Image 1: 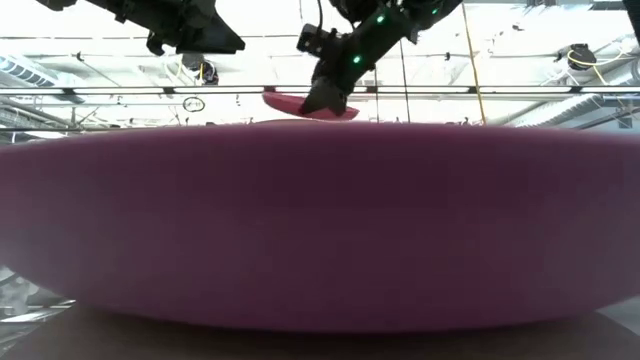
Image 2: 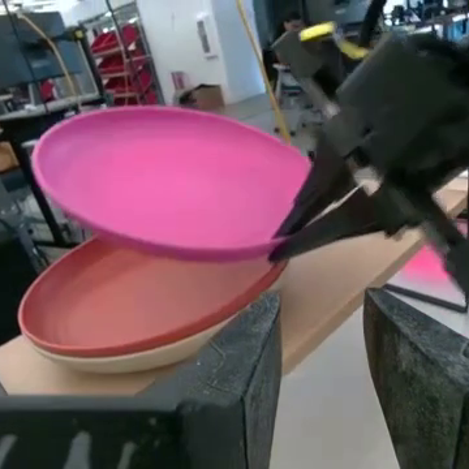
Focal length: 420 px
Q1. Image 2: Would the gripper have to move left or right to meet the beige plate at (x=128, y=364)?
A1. Left

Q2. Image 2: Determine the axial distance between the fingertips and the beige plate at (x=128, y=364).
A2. 10.3 cm

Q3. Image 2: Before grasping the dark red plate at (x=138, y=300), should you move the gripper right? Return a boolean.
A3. False

